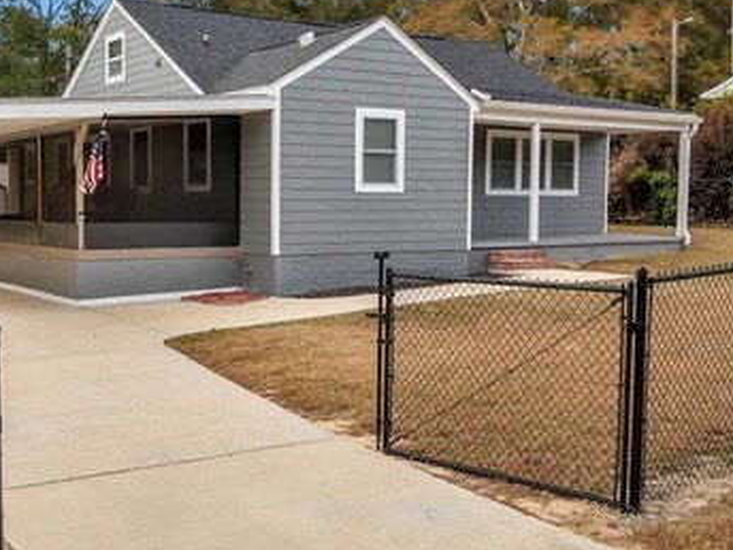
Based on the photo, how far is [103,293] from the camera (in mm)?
12056

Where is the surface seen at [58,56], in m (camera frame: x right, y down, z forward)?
(-10.65, -7.58, 30.73)

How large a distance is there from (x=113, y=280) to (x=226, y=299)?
1567mm

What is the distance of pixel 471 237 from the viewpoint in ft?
54.2

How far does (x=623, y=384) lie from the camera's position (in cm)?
462

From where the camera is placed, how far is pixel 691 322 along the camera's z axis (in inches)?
395

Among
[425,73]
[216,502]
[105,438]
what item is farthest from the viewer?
[425,73]

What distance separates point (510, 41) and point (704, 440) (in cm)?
2763

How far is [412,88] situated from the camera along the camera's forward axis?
13770 millimetres

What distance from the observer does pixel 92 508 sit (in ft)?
14.4

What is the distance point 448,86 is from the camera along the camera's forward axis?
14237mm

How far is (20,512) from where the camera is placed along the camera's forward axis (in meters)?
4.29

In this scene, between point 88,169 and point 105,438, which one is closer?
point 105,438

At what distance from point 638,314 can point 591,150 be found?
593 inches

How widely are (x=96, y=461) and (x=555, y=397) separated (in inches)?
132

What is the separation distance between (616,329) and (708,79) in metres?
29.0

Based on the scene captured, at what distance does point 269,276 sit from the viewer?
499 inches

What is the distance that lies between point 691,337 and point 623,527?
519 centimetres

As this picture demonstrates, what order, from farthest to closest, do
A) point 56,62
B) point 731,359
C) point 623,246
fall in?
1. point 56,62
2. point 623,246
3. point 731,359

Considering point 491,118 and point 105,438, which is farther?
point 491,118

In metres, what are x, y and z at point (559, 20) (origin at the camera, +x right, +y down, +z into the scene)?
(6.52, -8.76, 32.69)

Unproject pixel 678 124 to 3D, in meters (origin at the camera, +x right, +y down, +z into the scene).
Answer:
(5.90, -2.88, 18.48)
